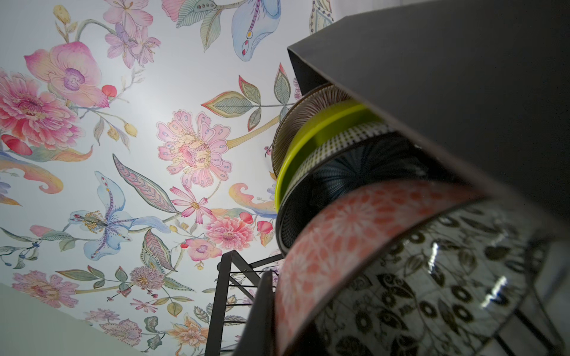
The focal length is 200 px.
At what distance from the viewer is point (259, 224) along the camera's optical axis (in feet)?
1.607

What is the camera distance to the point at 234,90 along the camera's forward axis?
33.5cm

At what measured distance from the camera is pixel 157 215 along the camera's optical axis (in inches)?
17.80

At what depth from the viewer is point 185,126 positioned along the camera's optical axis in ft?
1.173

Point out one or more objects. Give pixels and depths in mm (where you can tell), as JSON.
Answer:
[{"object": "ribbed bowl", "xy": [305, 107], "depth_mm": 140}, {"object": "pink-lined bowl", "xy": [355, 230]}, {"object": "blue bowl", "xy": [355, 172], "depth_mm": 139}, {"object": "lime bowl", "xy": [311, 144], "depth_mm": 107}]

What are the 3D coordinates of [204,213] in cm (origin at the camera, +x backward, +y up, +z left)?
(-46.0, -9.5, 16.7)

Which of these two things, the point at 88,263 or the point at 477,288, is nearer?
the point at 477,288

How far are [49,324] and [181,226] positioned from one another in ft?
1.739

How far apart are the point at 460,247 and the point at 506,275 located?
1.9cm

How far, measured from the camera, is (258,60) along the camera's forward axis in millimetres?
315

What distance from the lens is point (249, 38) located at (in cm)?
29.9

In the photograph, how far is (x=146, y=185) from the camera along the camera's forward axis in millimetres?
411

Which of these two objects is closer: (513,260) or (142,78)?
(513,260)

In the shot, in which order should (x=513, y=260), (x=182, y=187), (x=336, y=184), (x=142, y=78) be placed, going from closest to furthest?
1. (x=513, y=260)
2. (x=336, y=184)
3. (x=142, y=78)
4. (x=182, y=187)

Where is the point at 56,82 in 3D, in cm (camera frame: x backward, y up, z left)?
(-30.4, 12.5, 33.8)

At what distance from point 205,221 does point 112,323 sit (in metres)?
0.546

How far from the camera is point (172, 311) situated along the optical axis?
651mm

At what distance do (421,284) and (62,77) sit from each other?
49.2 cm
